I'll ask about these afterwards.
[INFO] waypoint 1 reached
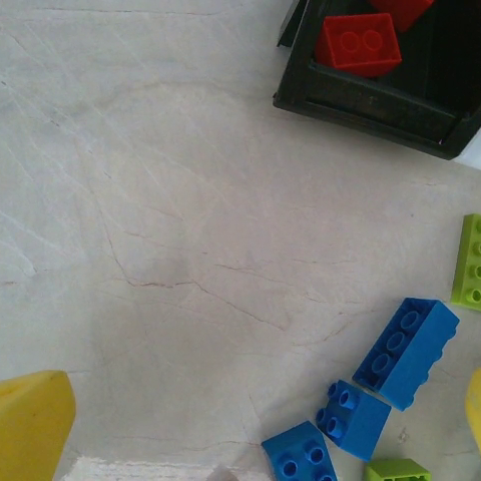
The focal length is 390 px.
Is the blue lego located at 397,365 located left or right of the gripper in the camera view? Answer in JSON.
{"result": "right"}
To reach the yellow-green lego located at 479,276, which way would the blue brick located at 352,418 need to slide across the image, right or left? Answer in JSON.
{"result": "right"}
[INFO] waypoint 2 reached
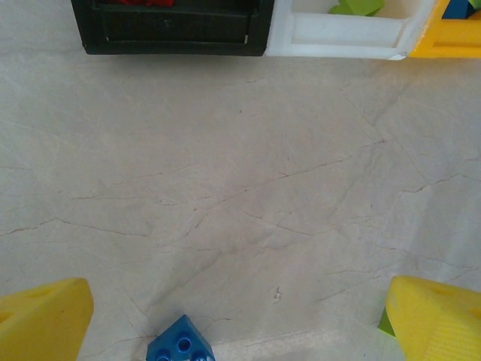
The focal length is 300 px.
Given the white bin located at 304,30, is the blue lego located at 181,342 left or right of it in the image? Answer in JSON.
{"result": "left"}
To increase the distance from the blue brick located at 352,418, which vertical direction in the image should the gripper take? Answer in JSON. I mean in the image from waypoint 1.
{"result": "up"}
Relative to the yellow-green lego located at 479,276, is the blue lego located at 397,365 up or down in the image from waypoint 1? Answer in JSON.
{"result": "down"}
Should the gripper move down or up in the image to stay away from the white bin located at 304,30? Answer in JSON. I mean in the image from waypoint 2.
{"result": "down"}
